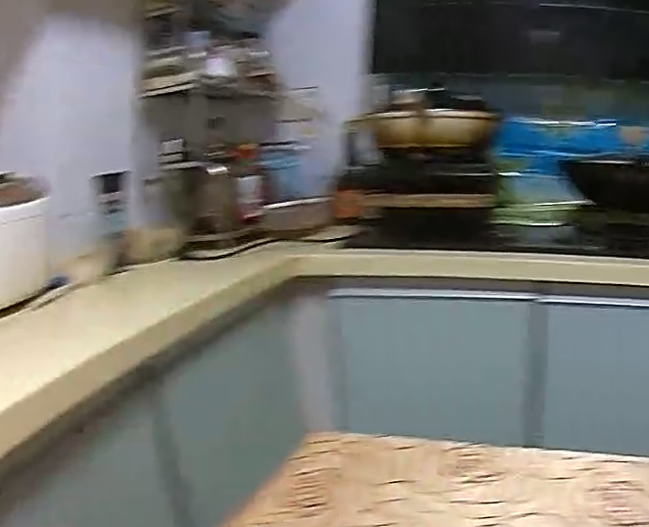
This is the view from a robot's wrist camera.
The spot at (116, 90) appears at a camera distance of 119.5 cm.
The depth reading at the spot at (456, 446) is 54.8 cm.
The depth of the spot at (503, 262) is 98.3 cm.
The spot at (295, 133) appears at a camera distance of 164.1 cm.
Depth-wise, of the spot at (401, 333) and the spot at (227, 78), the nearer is the spot at (401, 333).
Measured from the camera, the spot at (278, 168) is 150.5 cm away.
